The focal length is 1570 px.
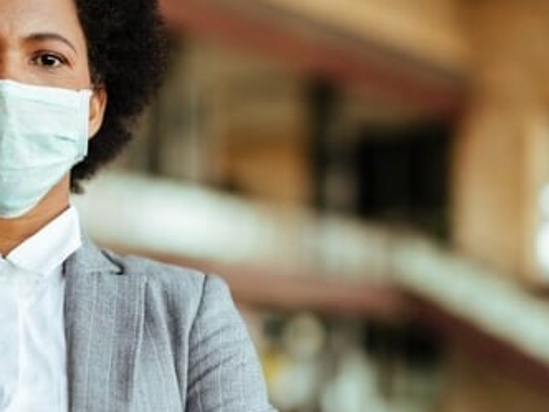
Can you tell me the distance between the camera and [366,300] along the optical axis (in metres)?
25.8

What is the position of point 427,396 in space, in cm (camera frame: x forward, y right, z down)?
(2887, 278, 347)

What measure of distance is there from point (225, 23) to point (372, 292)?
5.92 metres

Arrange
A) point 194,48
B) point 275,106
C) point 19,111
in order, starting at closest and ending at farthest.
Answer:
point 19,111
point 194,48
point 275,106

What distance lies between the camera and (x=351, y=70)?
84.1 ft

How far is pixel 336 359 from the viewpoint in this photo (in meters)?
27.5

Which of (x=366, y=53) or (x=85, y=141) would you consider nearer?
(x=85, y=141)

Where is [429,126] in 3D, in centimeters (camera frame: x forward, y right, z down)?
(3031, 297, -153)

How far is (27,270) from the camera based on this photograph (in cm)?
221

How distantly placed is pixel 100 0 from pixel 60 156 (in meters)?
0.28

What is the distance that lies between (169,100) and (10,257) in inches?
936

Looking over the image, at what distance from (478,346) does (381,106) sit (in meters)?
5.31

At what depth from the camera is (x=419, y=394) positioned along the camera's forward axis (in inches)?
1138

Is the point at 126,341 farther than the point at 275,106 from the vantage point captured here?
No

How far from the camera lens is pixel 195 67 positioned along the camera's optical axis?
86.1 ft

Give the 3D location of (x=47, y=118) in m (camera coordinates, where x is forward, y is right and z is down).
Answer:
(2.21, -0.32, -0.12)

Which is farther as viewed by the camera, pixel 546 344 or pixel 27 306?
pixel 546 344

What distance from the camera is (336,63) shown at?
25222 mm

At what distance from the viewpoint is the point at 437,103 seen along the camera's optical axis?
28.2 m

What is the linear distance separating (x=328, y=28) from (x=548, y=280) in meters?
6.36

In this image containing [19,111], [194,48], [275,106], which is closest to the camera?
[19,111]

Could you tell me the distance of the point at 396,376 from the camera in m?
28.9

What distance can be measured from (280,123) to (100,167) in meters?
29.0
